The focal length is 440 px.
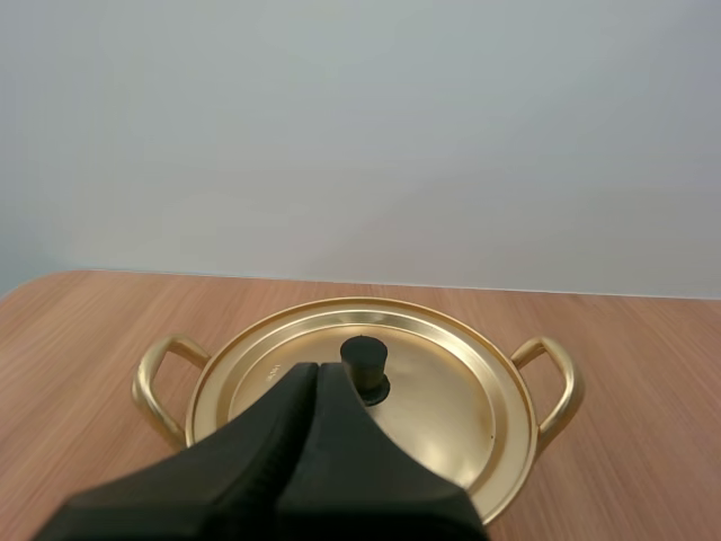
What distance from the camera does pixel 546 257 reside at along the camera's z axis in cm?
43.0

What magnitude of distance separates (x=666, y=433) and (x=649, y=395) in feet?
0.118

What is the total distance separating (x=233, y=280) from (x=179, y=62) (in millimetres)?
204

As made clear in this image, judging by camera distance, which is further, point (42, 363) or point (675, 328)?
point (675, 328)

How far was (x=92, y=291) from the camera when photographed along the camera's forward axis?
0.422m

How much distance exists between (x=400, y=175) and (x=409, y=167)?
11 mm

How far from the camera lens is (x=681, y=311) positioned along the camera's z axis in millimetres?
420

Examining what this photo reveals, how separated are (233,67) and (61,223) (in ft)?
0.804

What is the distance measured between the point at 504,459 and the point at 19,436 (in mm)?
290

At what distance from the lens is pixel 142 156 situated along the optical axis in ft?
1.290

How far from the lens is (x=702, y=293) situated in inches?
17.48

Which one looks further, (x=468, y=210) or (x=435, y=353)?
(x=468, y=210)

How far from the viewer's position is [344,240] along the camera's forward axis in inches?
16.93

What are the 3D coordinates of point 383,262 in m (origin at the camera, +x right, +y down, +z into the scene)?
(0.015, -0.008, 0.440)

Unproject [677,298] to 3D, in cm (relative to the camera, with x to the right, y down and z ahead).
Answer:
(31.7, 2.9, 44.5)

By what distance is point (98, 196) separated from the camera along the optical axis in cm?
41.6

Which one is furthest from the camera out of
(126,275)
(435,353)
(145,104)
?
(126,275)

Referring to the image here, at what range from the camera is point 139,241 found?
17.32 inches

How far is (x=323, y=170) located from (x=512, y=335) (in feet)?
0.721

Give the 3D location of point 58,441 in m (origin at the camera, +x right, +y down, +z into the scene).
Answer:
(-0.194, 0.107, 0.270)

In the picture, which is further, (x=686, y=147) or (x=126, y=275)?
(x=126, y=275)

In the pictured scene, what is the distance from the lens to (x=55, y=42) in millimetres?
346

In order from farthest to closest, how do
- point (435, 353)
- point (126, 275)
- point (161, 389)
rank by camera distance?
point (126, 275)
point (161, 389)
point (435, 353)
